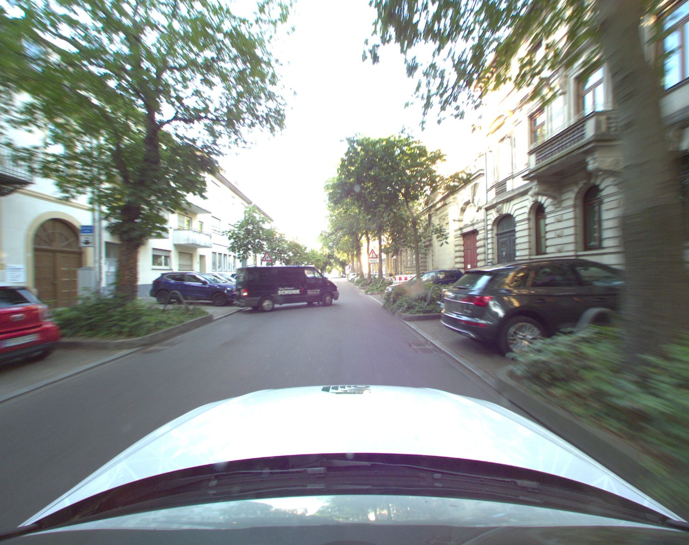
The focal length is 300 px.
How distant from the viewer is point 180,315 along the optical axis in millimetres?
9764

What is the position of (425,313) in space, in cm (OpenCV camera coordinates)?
(257, 131, 948)

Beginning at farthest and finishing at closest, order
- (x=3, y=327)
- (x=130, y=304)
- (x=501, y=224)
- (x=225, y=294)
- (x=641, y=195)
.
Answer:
(x=501, y=224)
(x=225, y=294)
(x=130, y=304)
(x=3, y=327)
(x=641, y=195)

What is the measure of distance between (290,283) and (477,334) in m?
9.44

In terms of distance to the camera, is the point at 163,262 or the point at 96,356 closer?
the point at 96,356

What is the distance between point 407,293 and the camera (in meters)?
10.8

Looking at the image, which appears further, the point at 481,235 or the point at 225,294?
the point at 481,235

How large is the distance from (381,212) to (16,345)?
10.6m

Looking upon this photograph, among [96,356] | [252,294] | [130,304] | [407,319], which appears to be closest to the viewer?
[96,356]

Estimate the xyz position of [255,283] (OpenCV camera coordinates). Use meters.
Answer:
(-3.75, 0.48, 12.36)

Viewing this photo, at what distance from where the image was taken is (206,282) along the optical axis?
14.2m

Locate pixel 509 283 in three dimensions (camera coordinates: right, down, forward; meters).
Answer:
(2.89, 0.18, 5.23)

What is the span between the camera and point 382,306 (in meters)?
13.1

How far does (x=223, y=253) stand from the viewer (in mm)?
29296

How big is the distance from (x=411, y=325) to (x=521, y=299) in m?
3.91

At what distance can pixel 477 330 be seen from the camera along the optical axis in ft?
16.6

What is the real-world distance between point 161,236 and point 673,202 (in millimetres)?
10180

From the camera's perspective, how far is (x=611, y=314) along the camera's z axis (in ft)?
10.3

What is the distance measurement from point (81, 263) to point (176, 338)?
9.19m

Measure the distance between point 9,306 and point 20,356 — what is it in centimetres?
83

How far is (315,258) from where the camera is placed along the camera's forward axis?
71.7m

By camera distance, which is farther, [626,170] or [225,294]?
[225,294]

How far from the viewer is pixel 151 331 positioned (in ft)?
24.2
